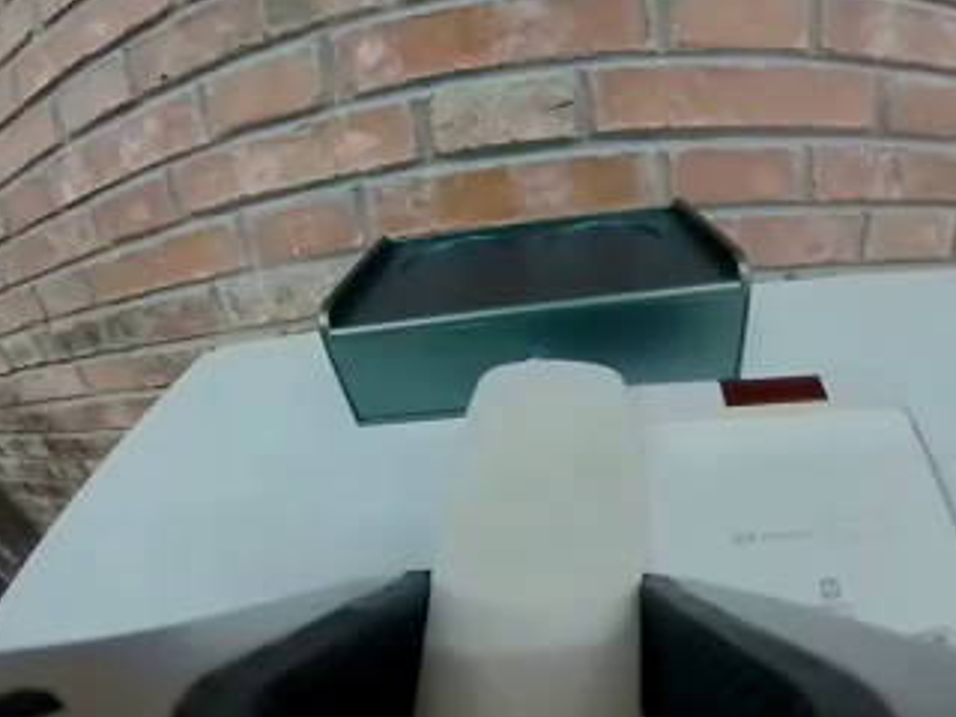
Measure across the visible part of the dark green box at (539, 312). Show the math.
True size: about 24.1 cm
Endpoints: (324, 340), (751, 286)
Apparent size = sqrt((751 - 324)^2 + (340 - 286)^2) = 430 px
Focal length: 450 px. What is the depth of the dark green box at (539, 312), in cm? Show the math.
Depth = focal length * true size / apparent size = 450 * 24.1 / 430 = 25.2 cm
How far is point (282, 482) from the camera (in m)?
0.253
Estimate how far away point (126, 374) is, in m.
0.466
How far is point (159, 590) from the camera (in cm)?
19.0
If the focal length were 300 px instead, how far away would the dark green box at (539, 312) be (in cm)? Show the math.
Depth = focal length * true size / apparent size = 300 * 24.1 / 430 = 16.8 cm
